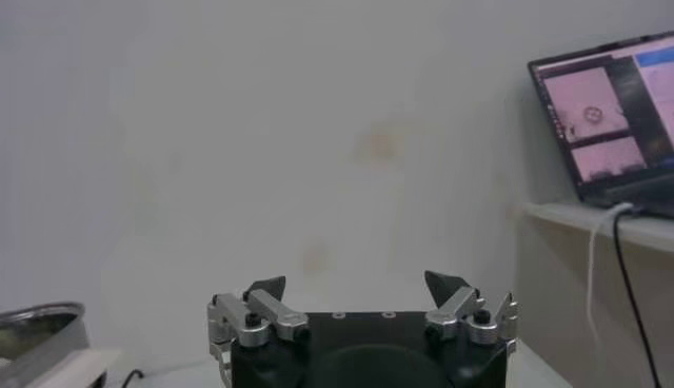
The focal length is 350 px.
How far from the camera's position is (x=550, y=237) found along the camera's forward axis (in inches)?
26.06

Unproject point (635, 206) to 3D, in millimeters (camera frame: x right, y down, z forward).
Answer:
(382, 7, 443)

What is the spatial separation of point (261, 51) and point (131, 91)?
23.1cm

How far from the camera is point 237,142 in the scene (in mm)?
604

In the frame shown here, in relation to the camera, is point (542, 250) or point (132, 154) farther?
point (542, 250)

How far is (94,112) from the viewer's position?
1.907 ft

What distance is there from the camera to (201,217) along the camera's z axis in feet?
2.009

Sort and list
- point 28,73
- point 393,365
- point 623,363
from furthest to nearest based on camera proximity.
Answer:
point 623,363 > point 28,73 > point 393,365

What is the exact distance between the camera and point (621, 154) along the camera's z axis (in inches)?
22.05

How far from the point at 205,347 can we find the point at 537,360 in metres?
0.544

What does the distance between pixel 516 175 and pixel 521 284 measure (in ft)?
0.690

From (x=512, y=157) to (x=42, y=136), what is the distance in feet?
2.711

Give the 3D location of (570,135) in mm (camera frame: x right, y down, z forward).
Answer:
(382, -107, 569)

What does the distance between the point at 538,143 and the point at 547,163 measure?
4.2cm

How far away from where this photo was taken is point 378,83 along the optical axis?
2.006 ft

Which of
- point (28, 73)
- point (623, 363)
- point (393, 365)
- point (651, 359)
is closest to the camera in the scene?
point (393, 365)

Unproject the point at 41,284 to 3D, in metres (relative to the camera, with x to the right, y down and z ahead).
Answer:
(-0.528, 0.148, 0.607)

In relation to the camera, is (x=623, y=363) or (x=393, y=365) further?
(x=623, y=363)

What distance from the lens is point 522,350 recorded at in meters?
0.479

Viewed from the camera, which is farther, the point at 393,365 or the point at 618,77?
the point at 618,77

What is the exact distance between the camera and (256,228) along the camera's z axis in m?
0.621

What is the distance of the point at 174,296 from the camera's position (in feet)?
2.045

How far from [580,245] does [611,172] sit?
0.179 meters
